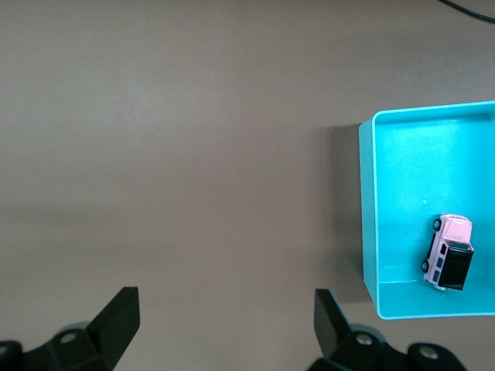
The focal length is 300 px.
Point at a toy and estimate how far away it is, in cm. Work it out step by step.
Location: (445, 266)
Opposite edges: (438, 288), (459, 215)
Size in the image = sqrt((459 - 438)^2 + (288 - 215)^2) = 76 px
Actual size: about 12.9 cm
Distance from the camera = focal length * actual size / size in the image = 300 * 12.9 / 76 = 50.9 cm
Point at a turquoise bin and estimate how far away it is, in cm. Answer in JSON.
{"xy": [427, 158], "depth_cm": 52.2}
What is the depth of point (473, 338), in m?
0.56
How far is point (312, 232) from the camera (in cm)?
55.2
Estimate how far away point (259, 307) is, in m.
0.58
